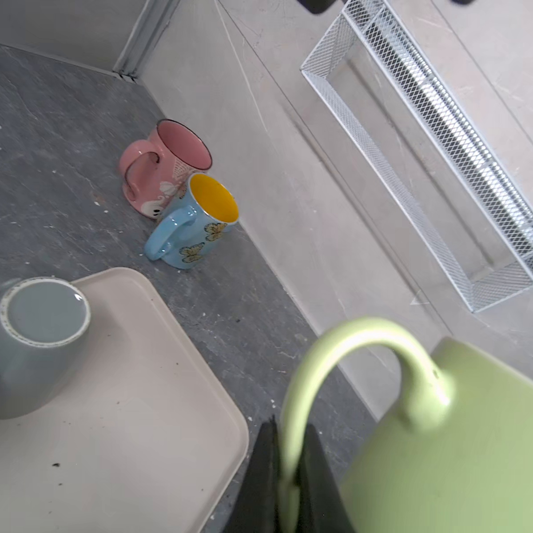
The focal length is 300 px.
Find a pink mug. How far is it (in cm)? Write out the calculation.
Pixel: (165, 173)
Edges: (125, 197), (194, 133)
Apparent size = sqrt((194 - 125)^2 + (197 - 133)^2) = 94 px
Actual size: about 13.6 cm
Distance from the camera = focal length * actual size / apparent size = 300 * 13.6 / 94 = 43.4 cm
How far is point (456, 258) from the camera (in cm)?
54.0
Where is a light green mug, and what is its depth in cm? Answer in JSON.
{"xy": [479, 456], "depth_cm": 6.9}
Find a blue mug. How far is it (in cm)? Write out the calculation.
Pixel: (201, 213)
Edges: (166, 262), (222, 185)
Apparent size = sqrt((222 - 166)^2 + (262 - 185)^2) = 95 px
Actual size: about 13.4 cm
Distance from the camera = focal length * actual size / apparent size = 300 * 13.4 / 95 = 42.3 cm
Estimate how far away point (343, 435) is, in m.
0.54
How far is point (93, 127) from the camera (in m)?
0.48
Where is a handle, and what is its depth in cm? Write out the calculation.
Pixel: (157, 247)
Edges: (147, 257), (187, 206)
Apparent size = sqrt((187 - 147)^2 + (257 - 206)^2) = 65 px
Actual size: about 8.1 cm
Distance from the camera = focal length * actual size / apparent size = 300 * 8.1 / 65 = 37.4 cm
